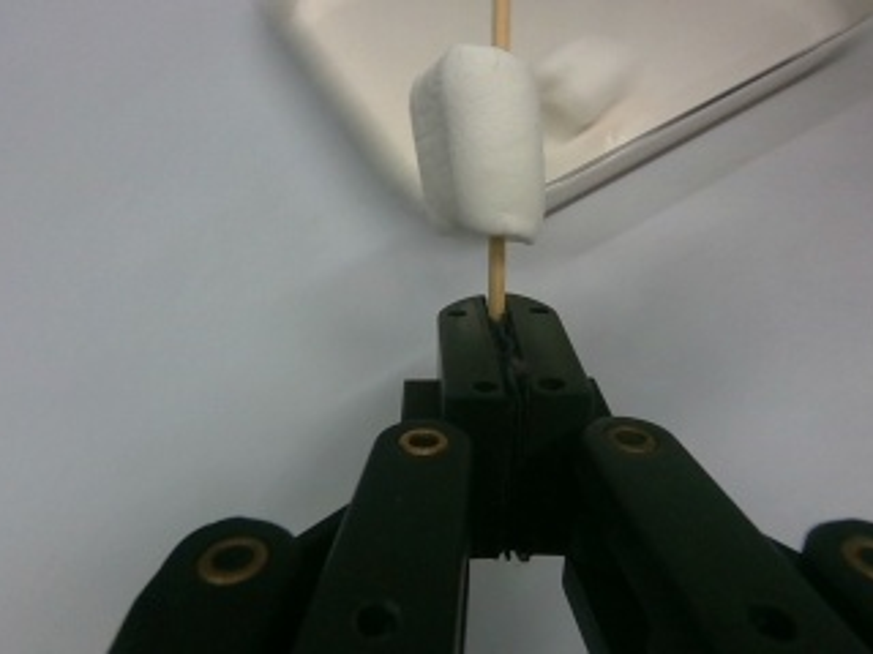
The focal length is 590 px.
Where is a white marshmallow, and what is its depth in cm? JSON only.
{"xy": [473, 94], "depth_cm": 9.3}
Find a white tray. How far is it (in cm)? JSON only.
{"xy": [718, 50], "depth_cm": 17.5}
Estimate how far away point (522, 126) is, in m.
0.096
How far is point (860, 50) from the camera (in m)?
0.170
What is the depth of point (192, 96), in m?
0.202
